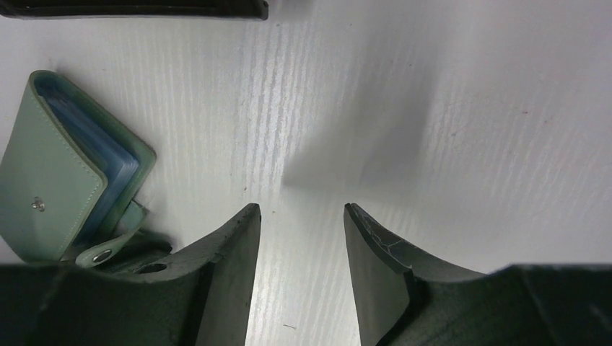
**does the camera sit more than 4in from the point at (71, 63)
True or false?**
True

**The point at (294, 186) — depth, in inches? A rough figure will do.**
That's 7in.

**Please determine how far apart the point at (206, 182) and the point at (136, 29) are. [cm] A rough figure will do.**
It comes to 9cm.

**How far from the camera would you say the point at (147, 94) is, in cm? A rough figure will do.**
I'd say 17cm.

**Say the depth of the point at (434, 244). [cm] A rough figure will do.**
The point at (434, 244) sits about 16cm away.

